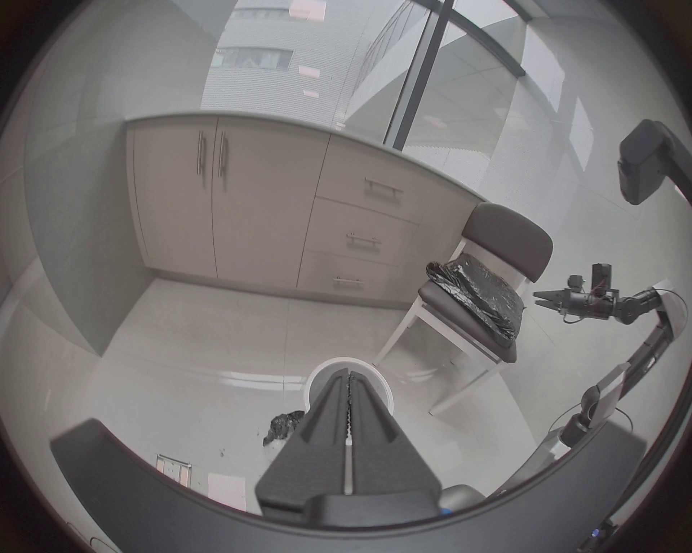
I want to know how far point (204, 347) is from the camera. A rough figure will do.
0.60 m.
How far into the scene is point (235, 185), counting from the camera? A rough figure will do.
0.54 m.
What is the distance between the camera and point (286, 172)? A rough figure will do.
0.55 m.
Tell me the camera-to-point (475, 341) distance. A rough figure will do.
0.49 m.
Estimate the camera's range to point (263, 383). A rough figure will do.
0.58 m.
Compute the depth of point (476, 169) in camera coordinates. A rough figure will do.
1.09 m.
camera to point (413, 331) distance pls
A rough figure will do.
1.03 m.
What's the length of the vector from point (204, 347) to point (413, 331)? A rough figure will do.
1.04 m.
